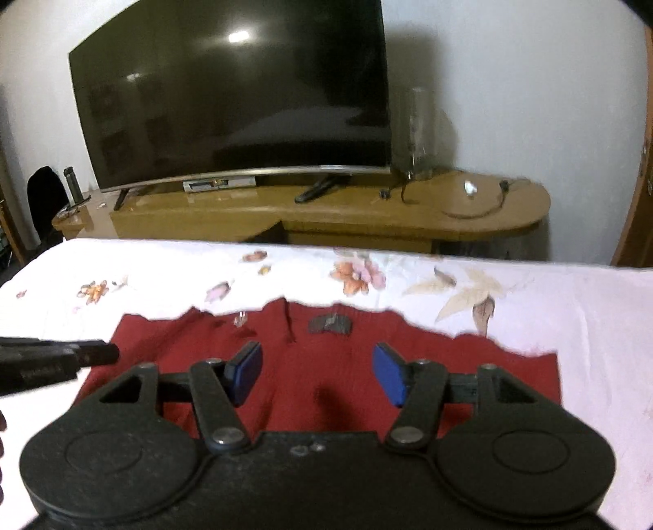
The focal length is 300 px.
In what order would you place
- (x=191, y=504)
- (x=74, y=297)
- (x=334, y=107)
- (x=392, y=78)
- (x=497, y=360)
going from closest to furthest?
(x=191, y=504) → (x=497, y=360) → (x=74, y=297) → (x=334, y=107) → (x=392, y=78)

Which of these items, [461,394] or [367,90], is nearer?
[461,394]

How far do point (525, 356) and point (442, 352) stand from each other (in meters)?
0.076

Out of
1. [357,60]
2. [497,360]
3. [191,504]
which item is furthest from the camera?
[357,60]

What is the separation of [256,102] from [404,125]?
400mm

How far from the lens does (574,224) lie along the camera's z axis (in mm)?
815

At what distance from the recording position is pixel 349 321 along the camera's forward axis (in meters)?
0.282

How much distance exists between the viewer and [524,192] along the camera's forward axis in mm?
707

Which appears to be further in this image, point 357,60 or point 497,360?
point 357,60

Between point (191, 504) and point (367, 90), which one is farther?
point (367, 90)

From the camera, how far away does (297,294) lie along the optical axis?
0.333 metres

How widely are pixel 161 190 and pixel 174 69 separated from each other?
467 millimetres

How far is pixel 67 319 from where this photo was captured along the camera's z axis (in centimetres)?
32.2

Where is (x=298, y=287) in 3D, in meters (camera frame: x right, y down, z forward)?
(-0.023, 0.014, 0.341)

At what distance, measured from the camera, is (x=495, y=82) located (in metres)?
0.666

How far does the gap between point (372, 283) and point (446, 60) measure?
801mm

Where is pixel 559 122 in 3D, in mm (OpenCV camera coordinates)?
(770, -489, 648)

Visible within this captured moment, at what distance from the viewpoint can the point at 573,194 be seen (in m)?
0.759

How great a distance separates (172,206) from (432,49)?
36.80 inches

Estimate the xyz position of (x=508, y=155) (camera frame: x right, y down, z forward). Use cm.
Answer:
(60.8, -38.6, 78.5)

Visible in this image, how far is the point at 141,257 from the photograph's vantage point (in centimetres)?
43.5

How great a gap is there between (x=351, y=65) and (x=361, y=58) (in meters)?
0.030

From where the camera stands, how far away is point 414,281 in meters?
0.328
